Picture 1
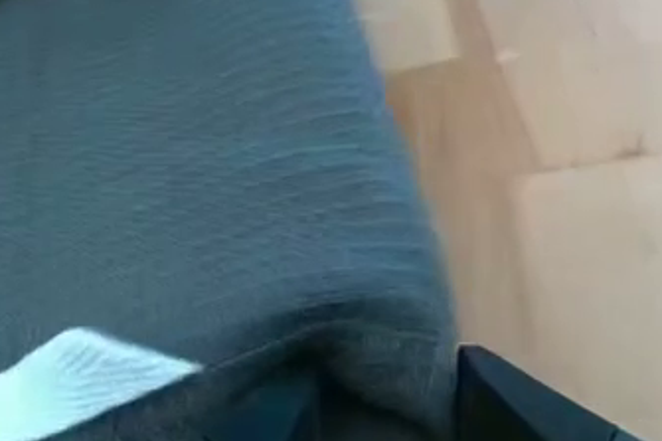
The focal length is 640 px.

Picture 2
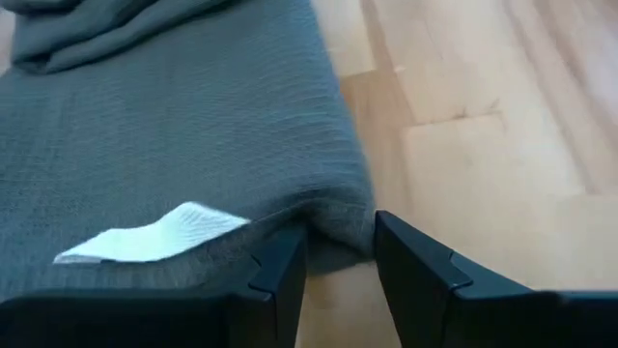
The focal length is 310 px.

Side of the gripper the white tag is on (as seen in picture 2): left
